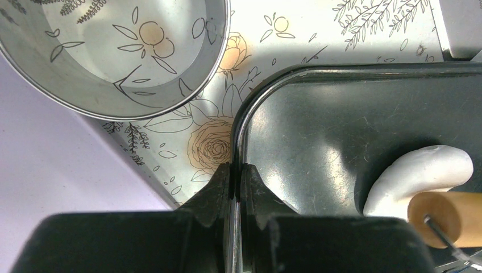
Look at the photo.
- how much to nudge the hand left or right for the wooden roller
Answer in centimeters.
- Right by 14.9 centimeters.
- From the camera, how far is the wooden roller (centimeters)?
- Approx. 16.8 centimeters.
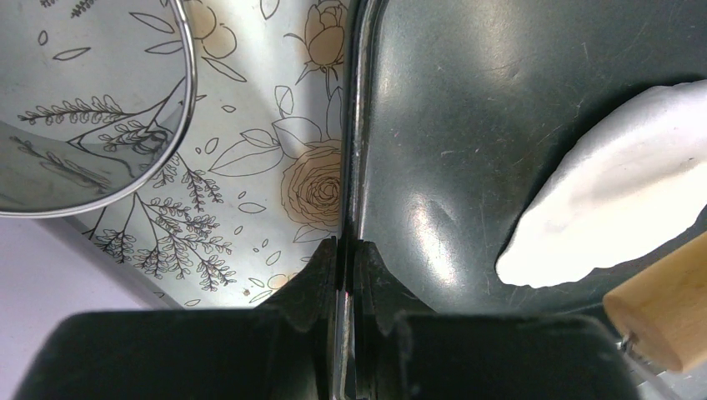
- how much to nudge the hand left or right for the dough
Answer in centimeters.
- Right by 14.2 centimeters.
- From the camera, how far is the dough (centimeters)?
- Approx. 18.7 centimeters.
